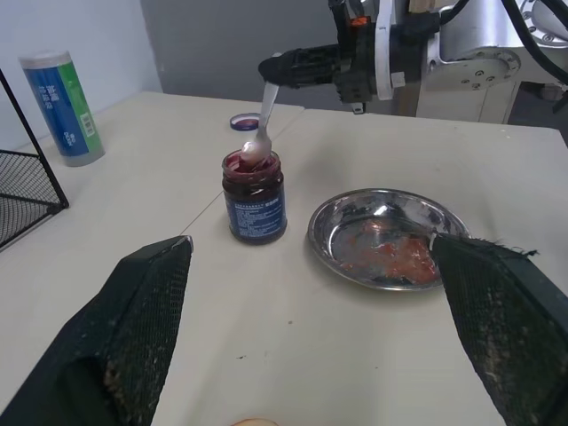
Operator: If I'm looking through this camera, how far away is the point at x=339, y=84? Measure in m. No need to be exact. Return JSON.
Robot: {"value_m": 0.29}
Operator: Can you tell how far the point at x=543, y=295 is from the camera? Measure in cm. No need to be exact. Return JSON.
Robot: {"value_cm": 6}
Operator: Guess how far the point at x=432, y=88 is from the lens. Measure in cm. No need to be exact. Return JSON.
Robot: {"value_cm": 28}
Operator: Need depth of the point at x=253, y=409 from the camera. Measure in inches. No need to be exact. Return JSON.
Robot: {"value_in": 8}
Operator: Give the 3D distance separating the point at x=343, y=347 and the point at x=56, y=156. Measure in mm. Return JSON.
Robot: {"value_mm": 505}
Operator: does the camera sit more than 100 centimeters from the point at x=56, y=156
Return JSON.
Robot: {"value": false}
